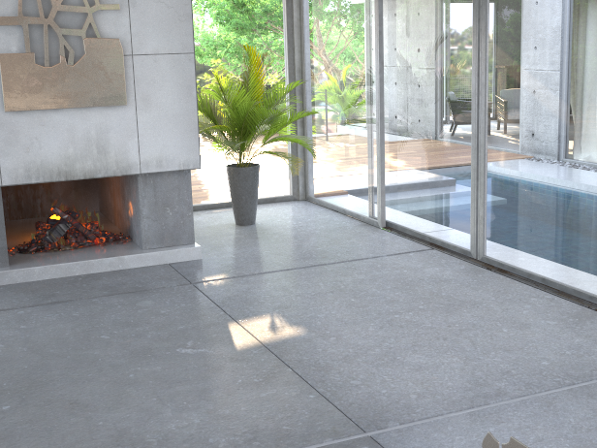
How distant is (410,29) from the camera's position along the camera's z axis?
752 cm

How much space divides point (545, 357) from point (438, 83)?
3074mm

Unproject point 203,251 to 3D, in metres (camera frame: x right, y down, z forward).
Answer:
(-0.84, 0.24, 7.55)

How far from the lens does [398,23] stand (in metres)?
7.70

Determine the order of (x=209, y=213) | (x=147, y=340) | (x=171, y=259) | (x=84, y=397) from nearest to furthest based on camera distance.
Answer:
(x=84, y=397)
(x=147, y=340)
(x=171, y=259)
(x=209, y=213)

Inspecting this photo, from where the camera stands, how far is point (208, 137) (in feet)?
28.3

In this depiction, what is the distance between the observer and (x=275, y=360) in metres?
4.91

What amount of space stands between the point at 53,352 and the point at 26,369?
0.28 metres

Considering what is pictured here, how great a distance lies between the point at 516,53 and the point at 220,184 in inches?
165

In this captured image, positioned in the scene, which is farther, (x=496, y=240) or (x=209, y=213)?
(x=209, y=213)

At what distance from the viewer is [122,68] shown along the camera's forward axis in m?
6.71

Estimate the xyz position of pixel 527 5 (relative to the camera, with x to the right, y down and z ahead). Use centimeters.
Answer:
(162, -154, 603)

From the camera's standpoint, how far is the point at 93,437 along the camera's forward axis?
4020 millimetres

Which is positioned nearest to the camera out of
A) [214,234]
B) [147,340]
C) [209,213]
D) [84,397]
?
[84,397]

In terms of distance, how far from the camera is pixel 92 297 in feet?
20.7

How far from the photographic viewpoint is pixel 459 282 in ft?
20.8

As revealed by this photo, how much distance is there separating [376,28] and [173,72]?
206 cm

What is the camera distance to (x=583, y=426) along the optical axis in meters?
3.95

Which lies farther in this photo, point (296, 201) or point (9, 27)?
point (296, 201)

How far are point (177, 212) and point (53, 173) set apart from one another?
3.60ft

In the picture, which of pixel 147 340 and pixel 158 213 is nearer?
pixel 147 340

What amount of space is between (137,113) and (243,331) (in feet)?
7.58

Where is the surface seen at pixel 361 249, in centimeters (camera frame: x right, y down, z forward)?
(55, 22, 743)
